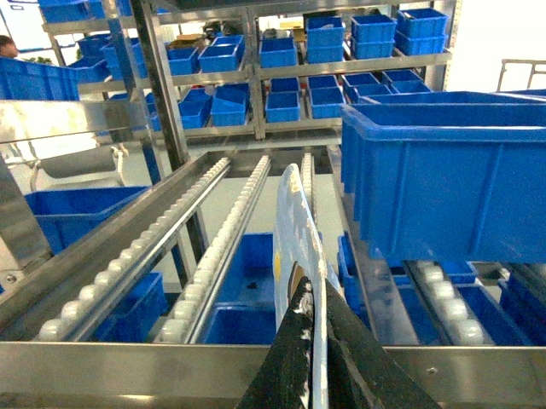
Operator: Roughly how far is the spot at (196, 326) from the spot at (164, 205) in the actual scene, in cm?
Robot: around 50.6 cm
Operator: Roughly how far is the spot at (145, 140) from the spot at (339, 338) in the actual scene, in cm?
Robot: around 113.2 cm
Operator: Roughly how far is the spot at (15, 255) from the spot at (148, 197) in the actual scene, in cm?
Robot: around 33.6 cm
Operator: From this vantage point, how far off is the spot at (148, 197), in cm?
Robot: around 82.1 cm
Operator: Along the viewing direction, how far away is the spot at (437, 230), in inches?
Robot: around 17.8 in
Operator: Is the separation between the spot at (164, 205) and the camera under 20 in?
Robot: nope
